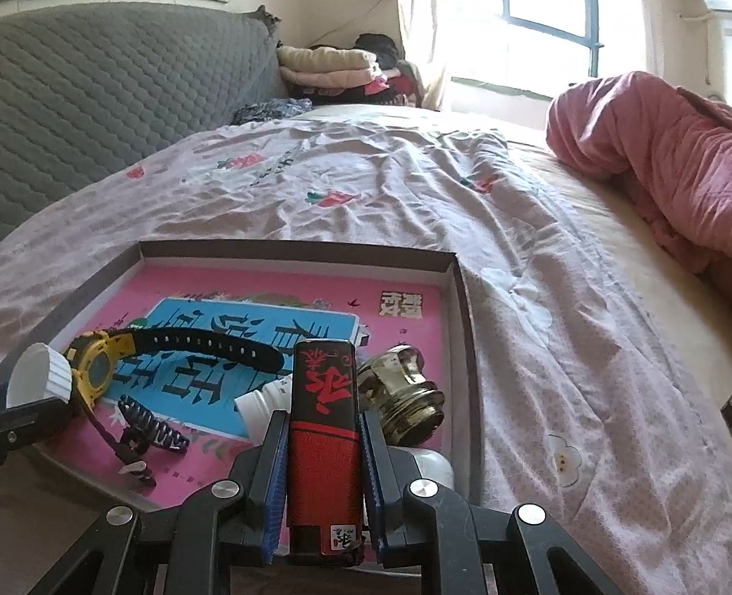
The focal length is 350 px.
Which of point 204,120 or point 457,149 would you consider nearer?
point 457,149

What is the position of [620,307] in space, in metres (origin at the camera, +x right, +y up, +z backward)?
(0.256, -0.003, -0.287)

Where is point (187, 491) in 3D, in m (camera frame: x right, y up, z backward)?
(-0.081, -0.089, -0.130)

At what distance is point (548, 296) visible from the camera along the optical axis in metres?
0.294

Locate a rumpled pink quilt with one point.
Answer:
[689, 179]

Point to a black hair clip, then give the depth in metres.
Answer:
(154, 431), 0.138 metres

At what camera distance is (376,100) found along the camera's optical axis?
1657 mm

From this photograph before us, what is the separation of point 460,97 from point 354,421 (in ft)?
9.538

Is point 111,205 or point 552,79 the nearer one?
point 111,205

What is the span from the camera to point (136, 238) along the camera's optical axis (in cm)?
36.7

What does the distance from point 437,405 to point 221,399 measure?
0.117 meters

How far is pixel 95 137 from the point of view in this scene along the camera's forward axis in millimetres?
627

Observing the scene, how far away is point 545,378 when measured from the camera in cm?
19.6

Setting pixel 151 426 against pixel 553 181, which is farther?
pixel 553 181

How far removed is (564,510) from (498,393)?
0.080 meters

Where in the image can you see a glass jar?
(400, 396)

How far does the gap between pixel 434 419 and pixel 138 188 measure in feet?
2.079

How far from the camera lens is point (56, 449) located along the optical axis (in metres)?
0.134

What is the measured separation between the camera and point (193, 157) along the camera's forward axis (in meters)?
0.662

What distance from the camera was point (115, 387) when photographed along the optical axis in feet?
0.588
